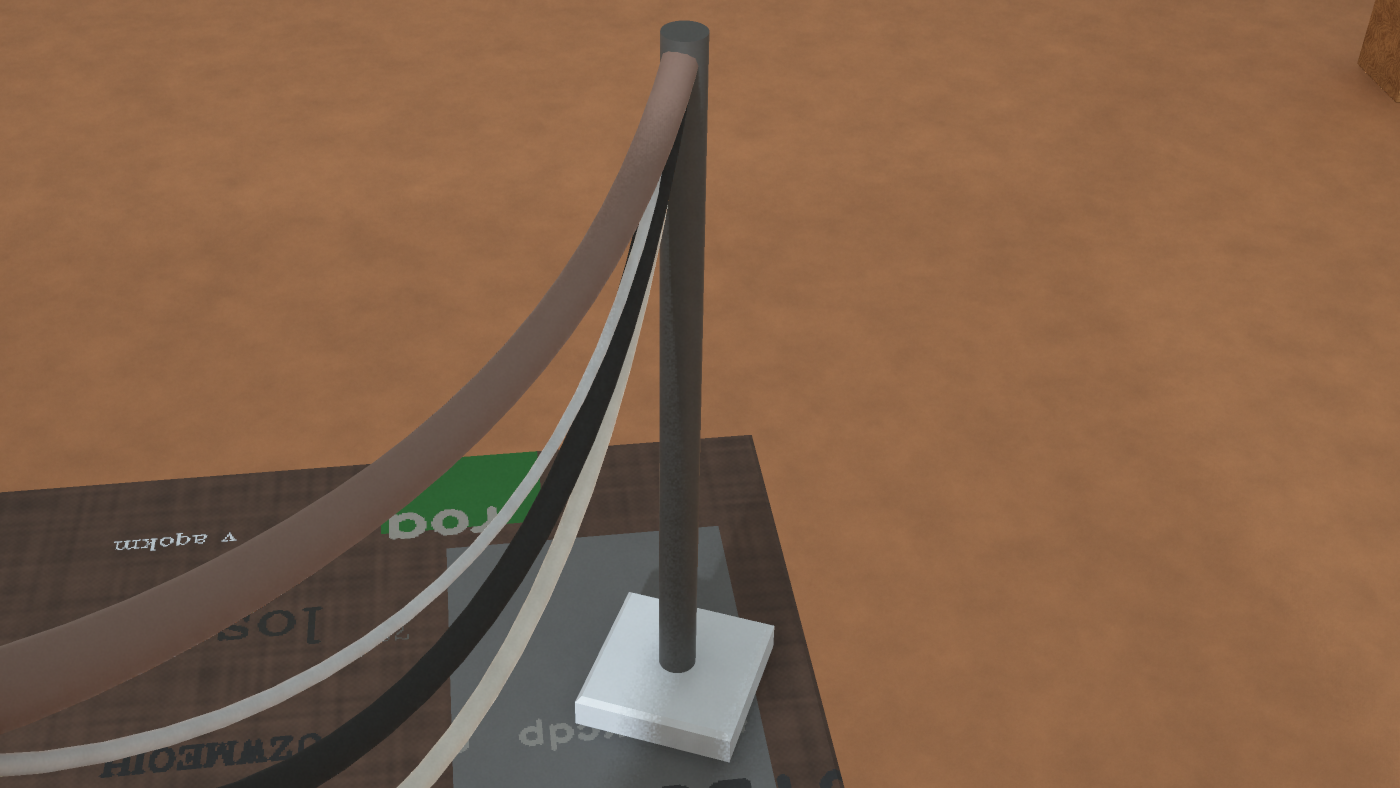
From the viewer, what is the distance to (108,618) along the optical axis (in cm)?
22.7

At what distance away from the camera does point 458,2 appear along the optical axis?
2537 millimetres

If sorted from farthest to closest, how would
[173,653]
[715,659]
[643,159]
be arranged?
[715,659], [643,159], [173,653]

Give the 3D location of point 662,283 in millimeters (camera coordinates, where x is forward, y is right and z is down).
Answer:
(496, -11, -33)

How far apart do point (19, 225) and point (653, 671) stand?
65.36 inches

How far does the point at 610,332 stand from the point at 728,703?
200mm

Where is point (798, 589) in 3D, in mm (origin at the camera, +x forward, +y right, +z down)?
(1532, 92, 182)

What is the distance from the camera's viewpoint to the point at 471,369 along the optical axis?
179.3 cm

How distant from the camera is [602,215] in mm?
417

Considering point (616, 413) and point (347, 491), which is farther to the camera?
point (616, 413)

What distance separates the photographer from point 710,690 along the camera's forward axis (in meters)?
0.590

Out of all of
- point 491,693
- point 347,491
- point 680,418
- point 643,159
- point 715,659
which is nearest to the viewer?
point 347,491

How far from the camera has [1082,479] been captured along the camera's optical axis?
166.4 cm

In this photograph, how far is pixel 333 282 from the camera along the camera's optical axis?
192.2 centimetres

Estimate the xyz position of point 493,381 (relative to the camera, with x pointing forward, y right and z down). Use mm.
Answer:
(353, -44, -3)

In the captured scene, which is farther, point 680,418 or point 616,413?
point 680,418

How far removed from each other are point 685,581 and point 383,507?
276 mm

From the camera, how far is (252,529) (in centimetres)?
67.5

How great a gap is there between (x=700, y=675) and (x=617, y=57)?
190.1 centimetres

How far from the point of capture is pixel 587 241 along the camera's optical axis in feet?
1.344

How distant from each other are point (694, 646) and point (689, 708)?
2.3 cm

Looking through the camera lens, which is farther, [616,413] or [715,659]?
[715,659]

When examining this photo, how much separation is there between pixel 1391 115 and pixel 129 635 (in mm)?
2355
